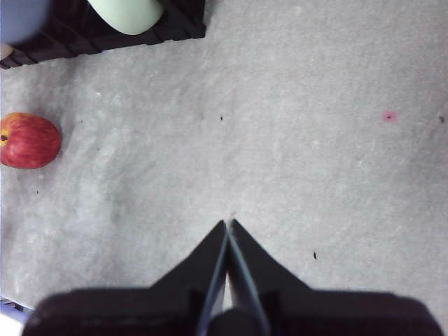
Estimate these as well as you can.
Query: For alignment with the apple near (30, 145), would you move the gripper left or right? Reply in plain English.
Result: Compared with the jaws, the apple near (30, 145) is off to the left.
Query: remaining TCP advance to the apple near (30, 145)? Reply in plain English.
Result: The remaining forward travel before the fingers are even with the apple near (30, 145) is 26.6 centimetres.
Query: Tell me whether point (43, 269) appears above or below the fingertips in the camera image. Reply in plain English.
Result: In the camera image, point (43, 269) is below the fingertips.
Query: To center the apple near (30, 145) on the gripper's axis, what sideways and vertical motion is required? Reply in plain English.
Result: To line the gripper up with the apple near (30, 145) in its own frame, it should move 24.9 centimetres to the left and 4.6 centimetres down.
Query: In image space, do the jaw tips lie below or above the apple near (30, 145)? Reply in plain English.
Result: In the photo, the jaw tips are below the apple near (30, 145).
